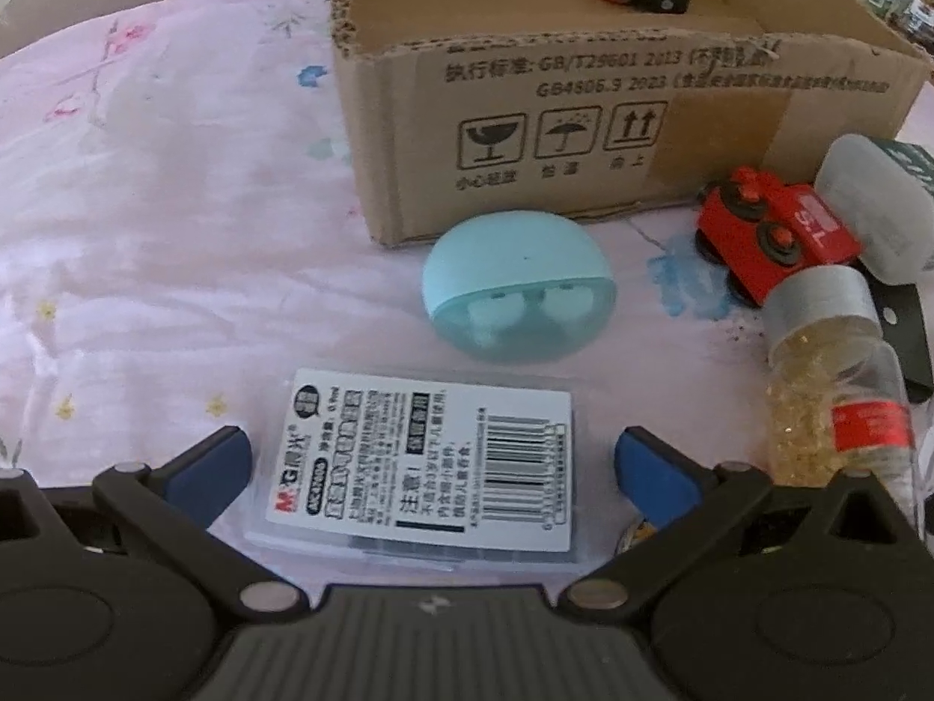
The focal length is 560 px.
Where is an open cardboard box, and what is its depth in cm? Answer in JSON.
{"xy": [590, 127], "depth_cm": 16.0}
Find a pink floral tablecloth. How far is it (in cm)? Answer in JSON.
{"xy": [104, 217], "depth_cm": 19.5}
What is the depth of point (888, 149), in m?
0.16
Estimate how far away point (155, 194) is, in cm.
20.3
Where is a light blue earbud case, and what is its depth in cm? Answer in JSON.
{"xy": [519, 284], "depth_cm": 15.7}
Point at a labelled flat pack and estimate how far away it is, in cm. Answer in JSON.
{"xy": [429, 460], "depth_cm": 14.0}
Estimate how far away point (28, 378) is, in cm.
15.5
